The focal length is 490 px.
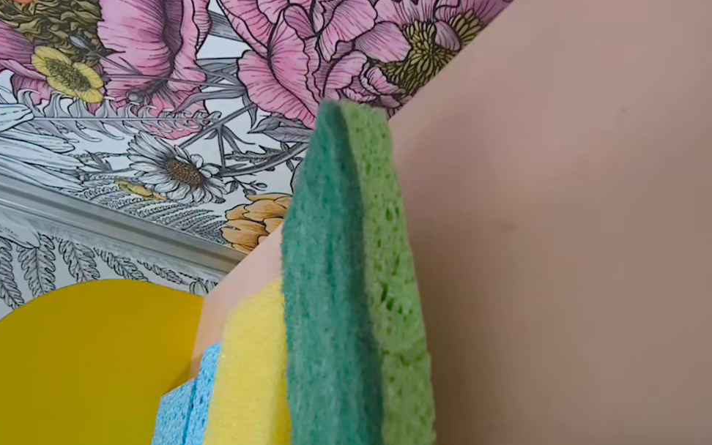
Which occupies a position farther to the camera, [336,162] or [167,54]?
[167,54]

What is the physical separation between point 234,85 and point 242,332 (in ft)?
1.003

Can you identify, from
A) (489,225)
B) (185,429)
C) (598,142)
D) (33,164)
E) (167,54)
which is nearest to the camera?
(598,142)

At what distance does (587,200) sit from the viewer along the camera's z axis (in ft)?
0.362

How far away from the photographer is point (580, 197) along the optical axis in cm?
11.2

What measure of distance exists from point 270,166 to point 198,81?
0.422 ft

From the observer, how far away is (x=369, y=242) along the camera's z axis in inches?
4.42

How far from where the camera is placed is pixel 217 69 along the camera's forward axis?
0.444 meters

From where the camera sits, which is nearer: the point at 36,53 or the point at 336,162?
the point at 336,162

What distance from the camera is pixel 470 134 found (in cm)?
15.6

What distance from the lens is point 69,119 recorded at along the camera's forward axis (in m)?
0.527

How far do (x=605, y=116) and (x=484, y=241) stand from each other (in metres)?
0.042

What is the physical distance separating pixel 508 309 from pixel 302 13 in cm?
32.1

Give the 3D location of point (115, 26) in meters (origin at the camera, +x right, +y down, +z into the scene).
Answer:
(-0.192, -0.146, 0.415)

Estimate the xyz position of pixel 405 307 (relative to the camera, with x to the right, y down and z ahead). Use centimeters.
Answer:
(1.1, 1.8, 10.8)

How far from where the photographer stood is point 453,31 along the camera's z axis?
37.9 centimetres

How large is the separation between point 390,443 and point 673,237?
0.065 meters

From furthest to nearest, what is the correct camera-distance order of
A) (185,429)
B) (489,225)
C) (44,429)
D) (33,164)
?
(33,164) > (44,429) > (185,429) > (489,225)

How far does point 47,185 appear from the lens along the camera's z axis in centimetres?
64.2

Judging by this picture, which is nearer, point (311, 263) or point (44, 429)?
point (311, 263)

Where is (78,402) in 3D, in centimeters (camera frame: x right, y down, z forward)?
(-17.7, 10.9, 31.8)

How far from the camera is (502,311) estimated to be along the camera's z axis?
12.2 centimetres

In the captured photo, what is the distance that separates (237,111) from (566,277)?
1.404 ft
